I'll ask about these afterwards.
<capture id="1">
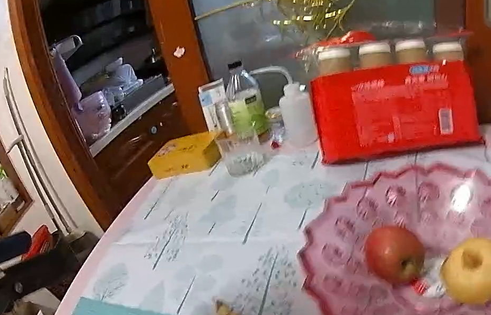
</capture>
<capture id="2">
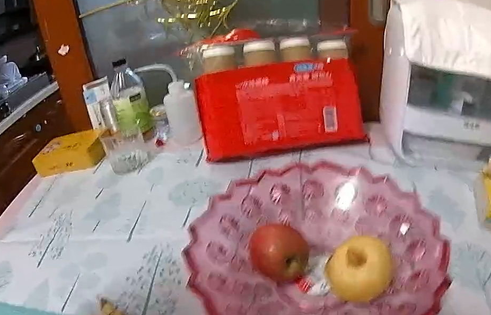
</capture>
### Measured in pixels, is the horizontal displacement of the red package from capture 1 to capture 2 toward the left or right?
left

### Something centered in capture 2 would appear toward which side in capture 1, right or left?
right

